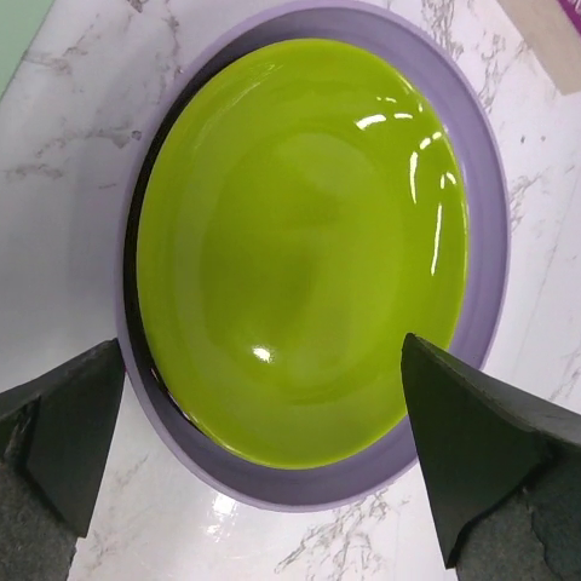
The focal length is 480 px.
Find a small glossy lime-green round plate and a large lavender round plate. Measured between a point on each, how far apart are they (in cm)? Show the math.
Small glossy lime-green round plate: pixel (301, 241), depth ≈ 18.2 cm
Large lavender round plate: pixel (374, 29), depth ≈ 18.1 cm
Difference in the image plane ≈ 8.6 cm
Depth difference = 18.2 - 18.1 = 0.1 cm
Total distance = √(difference in the image plane² + depth difference²) = √(8.6² + 0.1²) = 8.6 cm
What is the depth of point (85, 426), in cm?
11.6
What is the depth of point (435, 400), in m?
0.12
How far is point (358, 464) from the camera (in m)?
0.21
